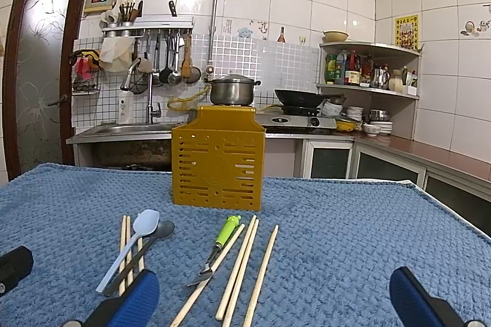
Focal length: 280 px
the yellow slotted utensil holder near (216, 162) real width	14.8 cm
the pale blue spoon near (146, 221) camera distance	35.7 cm
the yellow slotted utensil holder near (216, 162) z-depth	43.2 cm
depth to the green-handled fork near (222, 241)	33.9 cm
